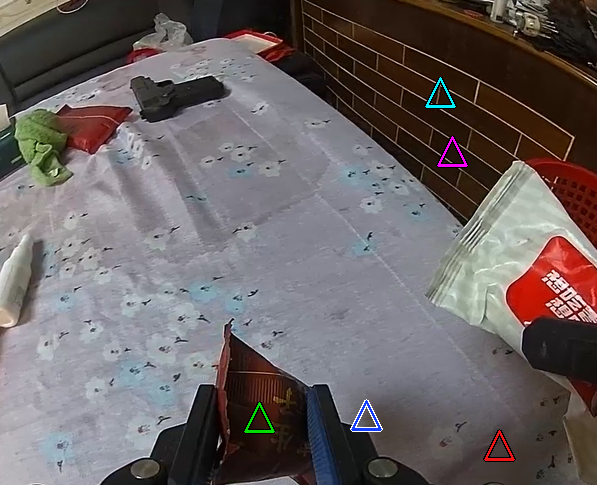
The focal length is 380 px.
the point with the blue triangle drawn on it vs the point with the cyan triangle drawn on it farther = point with the cyan triangle drawn on it
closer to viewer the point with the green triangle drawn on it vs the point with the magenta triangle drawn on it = point with the green triangle drawn on it
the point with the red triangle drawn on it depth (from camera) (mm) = 182
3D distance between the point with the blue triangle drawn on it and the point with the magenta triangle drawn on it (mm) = 681
